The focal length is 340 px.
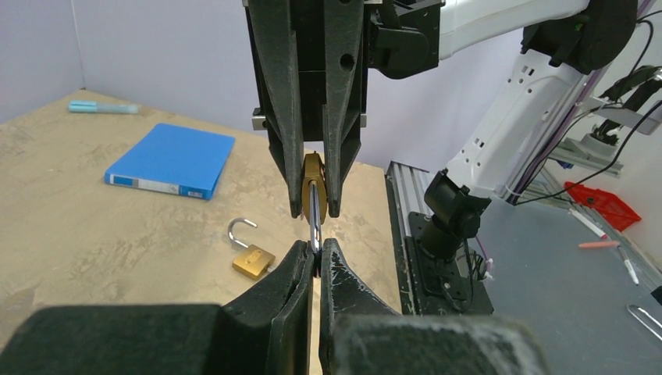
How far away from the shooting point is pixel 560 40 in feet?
1.24

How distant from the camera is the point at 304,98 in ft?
0.69

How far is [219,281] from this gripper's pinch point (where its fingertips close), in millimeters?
330

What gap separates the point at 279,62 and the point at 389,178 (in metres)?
0.64

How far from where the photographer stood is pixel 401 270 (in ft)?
1.78

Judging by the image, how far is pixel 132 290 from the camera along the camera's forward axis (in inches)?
15.36

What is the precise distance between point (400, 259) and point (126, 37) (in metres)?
0.72

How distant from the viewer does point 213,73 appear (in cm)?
72.7

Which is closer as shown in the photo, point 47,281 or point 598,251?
point 47,281

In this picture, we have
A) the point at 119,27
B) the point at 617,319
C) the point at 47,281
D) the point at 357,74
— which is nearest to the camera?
the point at 357,74

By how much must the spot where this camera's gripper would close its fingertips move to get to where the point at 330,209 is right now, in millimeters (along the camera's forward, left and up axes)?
(25, -5, 15)

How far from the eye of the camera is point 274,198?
602 mm

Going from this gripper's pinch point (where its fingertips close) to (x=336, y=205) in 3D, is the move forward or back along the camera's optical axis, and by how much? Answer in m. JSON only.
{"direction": "forward", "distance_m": 0.025}

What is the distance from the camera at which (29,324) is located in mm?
33

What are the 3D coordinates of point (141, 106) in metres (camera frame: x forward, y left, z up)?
(0.746, 0.436, 0.188)

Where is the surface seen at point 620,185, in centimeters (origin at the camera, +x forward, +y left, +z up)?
(256.7, -220.1, 4.1)

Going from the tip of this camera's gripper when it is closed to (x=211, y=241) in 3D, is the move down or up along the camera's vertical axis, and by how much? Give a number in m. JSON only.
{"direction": "down", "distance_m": 0.047}

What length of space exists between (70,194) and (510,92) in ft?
2.07

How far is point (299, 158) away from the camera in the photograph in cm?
17.3

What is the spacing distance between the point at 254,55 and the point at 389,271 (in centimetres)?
41.9

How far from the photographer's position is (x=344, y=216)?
24.20 inches

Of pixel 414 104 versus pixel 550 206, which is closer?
pixel 414 104

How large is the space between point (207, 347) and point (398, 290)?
0.50m

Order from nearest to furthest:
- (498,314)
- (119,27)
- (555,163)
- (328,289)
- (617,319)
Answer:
(328,289) → (498,314) → (617,319) → (119,27) → (555,163)

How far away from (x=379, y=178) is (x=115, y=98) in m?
0.62

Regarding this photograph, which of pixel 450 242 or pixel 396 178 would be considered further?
pixel 396 178

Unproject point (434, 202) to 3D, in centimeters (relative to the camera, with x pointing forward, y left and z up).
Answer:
(52.0, -15.3, -1.8)
